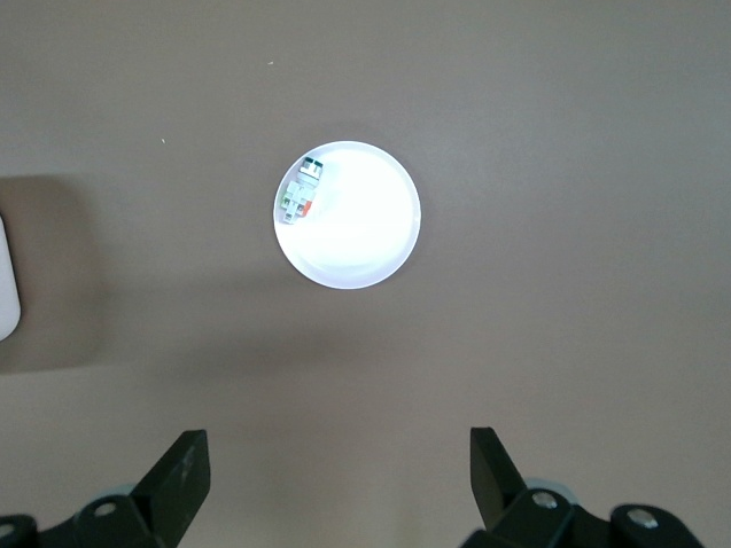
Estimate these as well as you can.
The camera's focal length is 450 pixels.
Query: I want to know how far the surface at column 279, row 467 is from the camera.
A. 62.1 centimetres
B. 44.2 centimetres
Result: A.
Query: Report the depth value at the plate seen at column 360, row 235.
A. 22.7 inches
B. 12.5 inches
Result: A.
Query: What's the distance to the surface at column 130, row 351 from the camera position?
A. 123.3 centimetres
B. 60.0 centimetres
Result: B.
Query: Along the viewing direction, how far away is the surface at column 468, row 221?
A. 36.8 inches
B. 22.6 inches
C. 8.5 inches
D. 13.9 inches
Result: B.
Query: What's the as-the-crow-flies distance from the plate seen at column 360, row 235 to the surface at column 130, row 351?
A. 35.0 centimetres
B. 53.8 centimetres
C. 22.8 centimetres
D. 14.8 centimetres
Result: A.
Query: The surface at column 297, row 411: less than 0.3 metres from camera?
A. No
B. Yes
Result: A.
